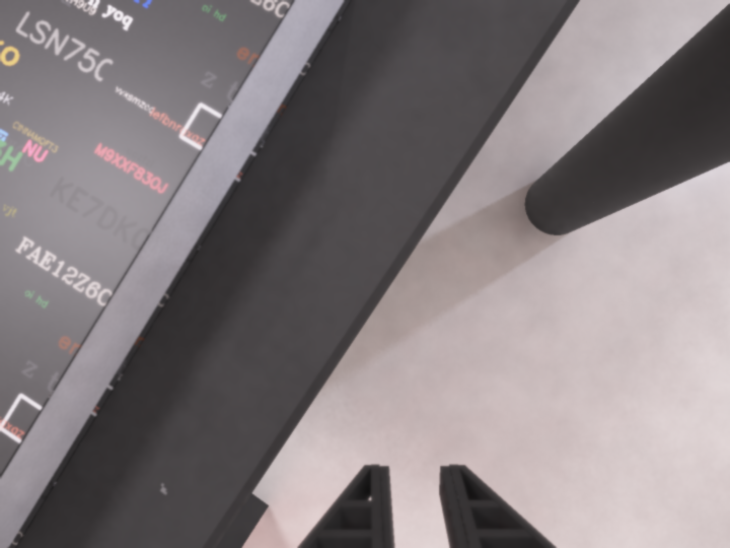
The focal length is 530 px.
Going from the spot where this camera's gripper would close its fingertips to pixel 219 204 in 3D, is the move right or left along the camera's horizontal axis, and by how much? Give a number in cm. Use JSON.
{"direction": "left", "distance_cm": 5.0}

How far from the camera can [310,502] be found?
76.2cm

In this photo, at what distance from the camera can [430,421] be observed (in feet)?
2.493

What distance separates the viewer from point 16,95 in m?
0.119

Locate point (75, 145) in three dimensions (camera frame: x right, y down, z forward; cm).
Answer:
(-6.4, -2.8, 11.8)

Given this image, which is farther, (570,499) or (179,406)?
(570,499)

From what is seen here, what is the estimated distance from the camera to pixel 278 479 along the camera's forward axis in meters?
0.767

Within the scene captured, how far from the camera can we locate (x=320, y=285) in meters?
0.143

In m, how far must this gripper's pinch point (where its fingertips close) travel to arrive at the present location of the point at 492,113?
0.095

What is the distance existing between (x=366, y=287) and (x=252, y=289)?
0.100ft

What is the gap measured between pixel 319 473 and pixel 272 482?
0.070 m

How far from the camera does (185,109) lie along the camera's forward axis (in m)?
0.117

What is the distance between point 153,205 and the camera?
11.6 centimetres

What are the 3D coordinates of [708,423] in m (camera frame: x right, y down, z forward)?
(0.474, 0.207, 0.739)

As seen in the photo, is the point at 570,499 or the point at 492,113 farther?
the point at 570,499

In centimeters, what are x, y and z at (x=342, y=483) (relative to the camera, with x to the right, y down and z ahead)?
(-3.2, 29.8, 76.1)

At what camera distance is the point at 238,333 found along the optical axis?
14.3 cm

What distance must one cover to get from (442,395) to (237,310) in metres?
0.655

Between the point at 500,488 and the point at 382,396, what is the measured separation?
0.680 ft

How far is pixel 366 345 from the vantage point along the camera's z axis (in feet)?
2.534

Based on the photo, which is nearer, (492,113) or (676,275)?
(492,113)

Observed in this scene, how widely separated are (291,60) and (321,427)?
2.264ft

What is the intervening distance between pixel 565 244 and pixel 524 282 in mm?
80

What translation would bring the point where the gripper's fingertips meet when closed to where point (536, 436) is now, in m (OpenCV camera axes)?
(0.230, 0.183, 0.631)

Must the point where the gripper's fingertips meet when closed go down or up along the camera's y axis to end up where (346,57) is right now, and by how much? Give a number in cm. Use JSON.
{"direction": "up", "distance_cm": 10.5}
